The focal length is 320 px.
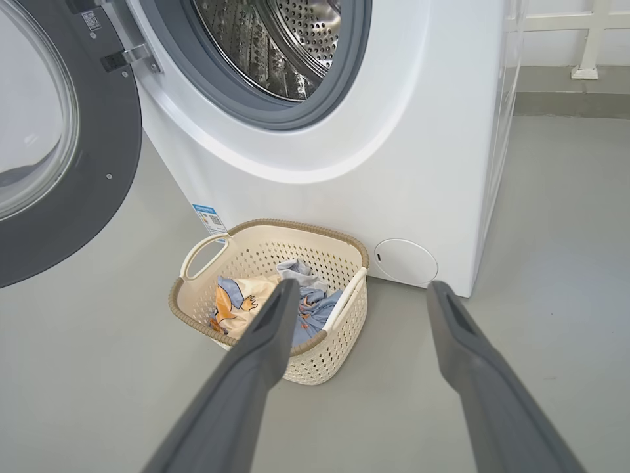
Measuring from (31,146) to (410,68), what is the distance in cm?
46.8

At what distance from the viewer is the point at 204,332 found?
44.6cm

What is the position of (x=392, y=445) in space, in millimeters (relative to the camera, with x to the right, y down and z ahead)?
(96, 259, 393)

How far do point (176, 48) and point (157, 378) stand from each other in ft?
1.673

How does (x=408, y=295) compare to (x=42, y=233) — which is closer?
(x=42, y=233)

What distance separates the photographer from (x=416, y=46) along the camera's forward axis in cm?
29.9

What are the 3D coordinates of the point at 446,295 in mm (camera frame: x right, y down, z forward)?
(38, 17, 92)

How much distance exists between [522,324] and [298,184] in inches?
15.66

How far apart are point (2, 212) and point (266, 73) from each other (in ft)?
1.366

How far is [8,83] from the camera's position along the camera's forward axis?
399 mm

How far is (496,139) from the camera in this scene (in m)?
0.342

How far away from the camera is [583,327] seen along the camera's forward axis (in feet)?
1.397

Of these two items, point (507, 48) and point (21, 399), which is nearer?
point (507, 48)

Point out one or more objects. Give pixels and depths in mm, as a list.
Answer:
- white rail (589,39): 768 mm
- basket (260,227): 595 mm

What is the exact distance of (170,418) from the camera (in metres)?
0.504

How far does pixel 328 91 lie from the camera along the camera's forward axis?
38.6 centimetres

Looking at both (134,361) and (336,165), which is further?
(134,361)

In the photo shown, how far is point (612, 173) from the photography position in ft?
2.082
